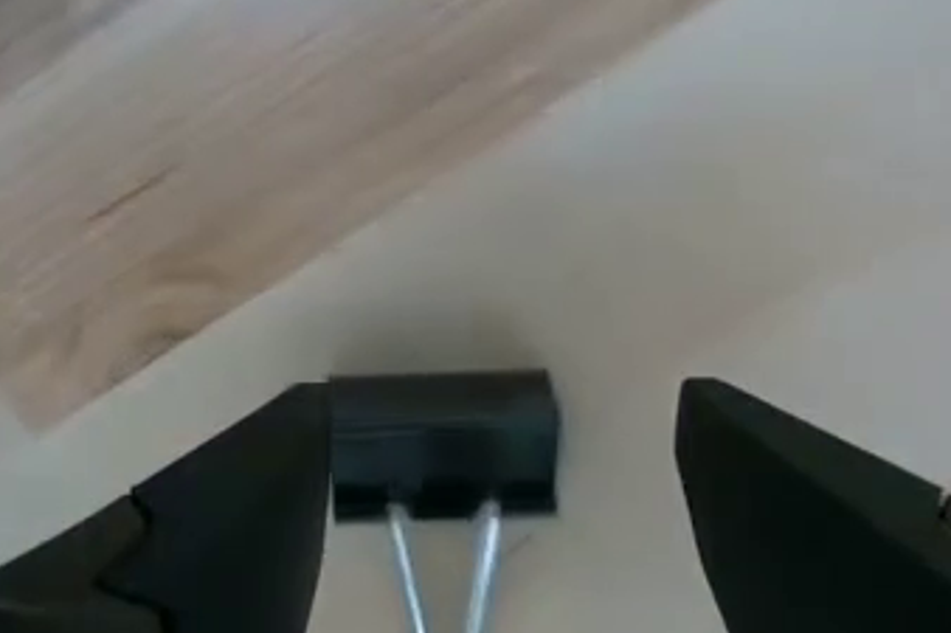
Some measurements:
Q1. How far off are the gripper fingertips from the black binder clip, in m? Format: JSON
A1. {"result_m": 0.015}

